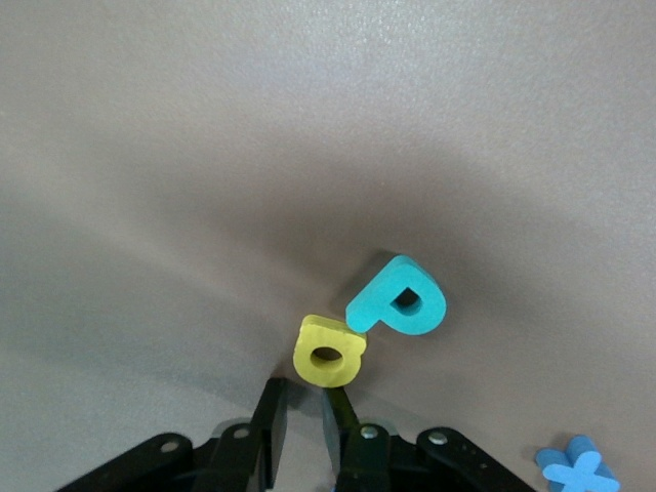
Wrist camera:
[INFO] the yellow letter located at [322, 332] offset from gripper (L/R): right by 0.007 meters
[INFO] the yellow letter located at [322, 332] depth value: 0.134 meters
